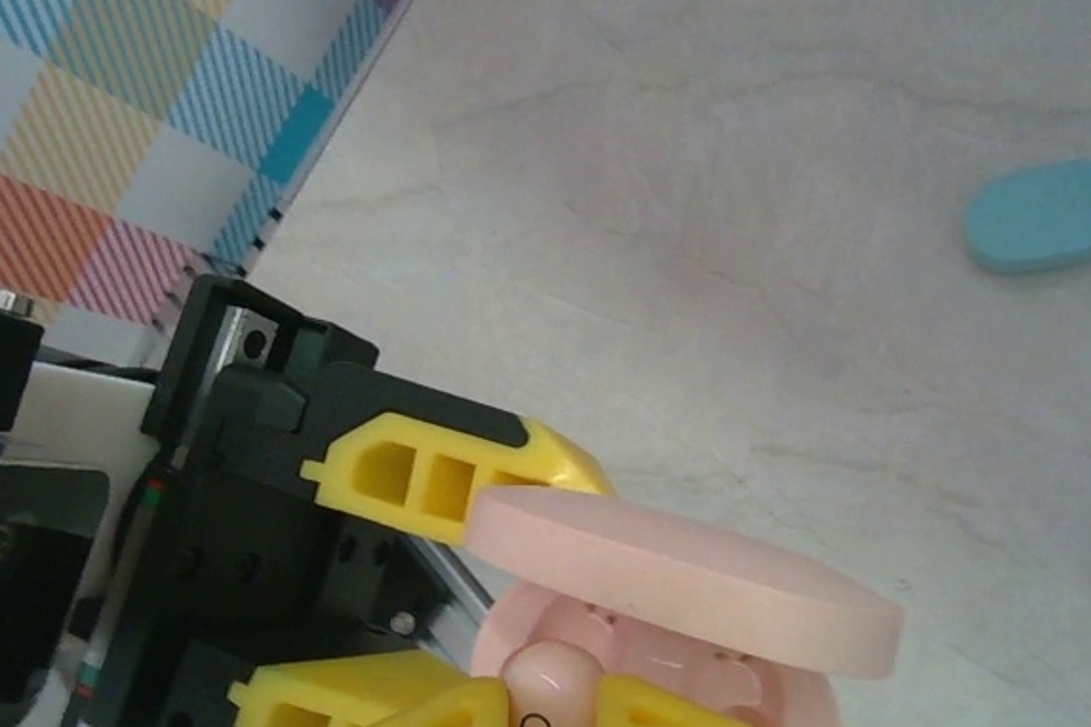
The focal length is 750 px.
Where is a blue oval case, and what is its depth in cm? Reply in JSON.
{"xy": [1050, 214], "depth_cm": 30.9}
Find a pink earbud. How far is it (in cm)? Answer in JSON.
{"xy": [541, 716], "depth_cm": 8.8}
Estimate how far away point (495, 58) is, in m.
0.510
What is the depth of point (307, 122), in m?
0.657
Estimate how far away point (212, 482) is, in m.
0.139
